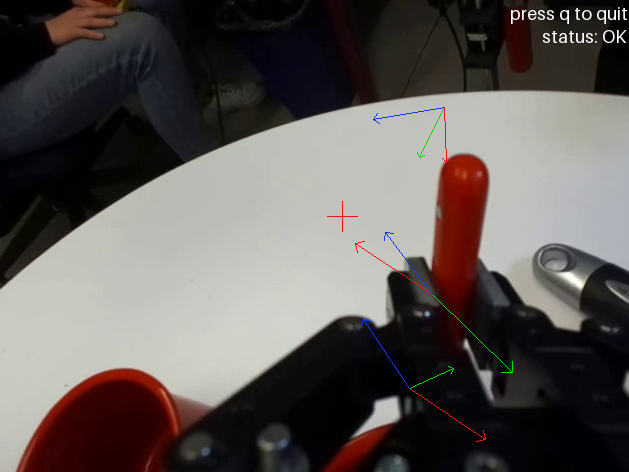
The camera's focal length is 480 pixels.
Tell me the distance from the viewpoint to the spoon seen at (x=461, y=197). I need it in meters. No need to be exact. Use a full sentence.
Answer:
The spoon seen at (x=461, y=197) sits 0.13 m from the camera.
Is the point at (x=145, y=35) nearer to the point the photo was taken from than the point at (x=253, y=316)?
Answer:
no
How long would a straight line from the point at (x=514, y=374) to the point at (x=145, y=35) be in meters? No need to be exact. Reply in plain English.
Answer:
Straight-line distance, the point at (x=514, y=374) to the point at (x=145, y=35): 1.13 m.
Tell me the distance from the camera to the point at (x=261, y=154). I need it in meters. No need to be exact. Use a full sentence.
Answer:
In this image, the depth of the point at (x=261, y=154) is roughly 0.40 m.
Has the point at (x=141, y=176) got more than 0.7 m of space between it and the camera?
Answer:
yes
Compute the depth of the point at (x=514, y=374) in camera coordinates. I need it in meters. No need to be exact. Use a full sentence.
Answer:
From the lens, the point at (x=514, y=374) is about 0.12 m away.
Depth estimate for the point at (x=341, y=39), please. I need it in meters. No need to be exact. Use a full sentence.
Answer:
The point at (x=341, y=39) appears at a camera distance of 1.22 m.
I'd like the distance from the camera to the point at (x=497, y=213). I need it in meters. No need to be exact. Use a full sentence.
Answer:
In camera coordinates, the point at (x=497, y=213) has a depth of 0.29 m.
